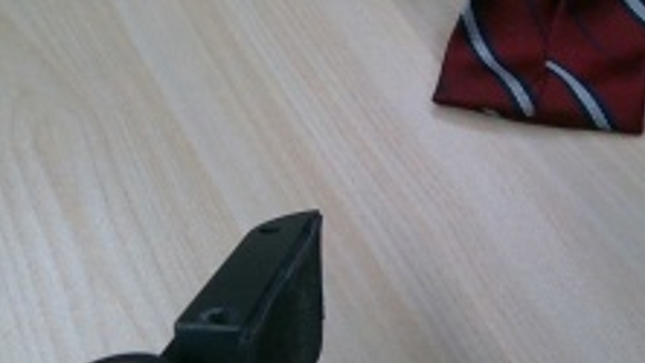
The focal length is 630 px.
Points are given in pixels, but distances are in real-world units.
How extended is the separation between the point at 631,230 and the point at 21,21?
0.205 m

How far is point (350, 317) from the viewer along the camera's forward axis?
164mm

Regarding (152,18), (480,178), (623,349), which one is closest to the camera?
(623,349)

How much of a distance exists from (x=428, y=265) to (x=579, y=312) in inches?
1.64

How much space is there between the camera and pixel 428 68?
0.197m

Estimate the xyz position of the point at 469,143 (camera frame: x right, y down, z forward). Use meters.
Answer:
(0.043, -0.011, 0.183)

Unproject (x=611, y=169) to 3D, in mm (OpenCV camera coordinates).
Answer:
(83, -4, 172)

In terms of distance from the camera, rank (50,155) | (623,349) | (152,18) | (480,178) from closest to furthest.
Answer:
1. (623,349)
2. (480,178)
3. (50,155)
4. (152,18)

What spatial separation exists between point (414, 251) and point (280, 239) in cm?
8.4

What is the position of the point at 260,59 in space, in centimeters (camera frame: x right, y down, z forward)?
(-1.9, -3.8, 20.8)

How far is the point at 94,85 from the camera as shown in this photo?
0.212m

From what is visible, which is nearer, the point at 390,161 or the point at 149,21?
the point at 390,161

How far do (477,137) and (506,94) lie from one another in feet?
0.050

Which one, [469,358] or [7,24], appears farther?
[7,24]

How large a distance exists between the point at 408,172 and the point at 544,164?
4.0cm

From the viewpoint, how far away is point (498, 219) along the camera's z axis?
171 millimetres

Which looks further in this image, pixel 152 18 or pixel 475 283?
pixel 152 18

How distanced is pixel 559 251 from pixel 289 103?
0.301ft

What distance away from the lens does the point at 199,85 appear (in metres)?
0.206

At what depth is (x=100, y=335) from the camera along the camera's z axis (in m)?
0.173

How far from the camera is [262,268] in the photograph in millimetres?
83

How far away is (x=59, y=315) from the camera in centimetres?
17.7

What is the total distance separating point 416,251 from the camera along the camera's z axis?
170mm
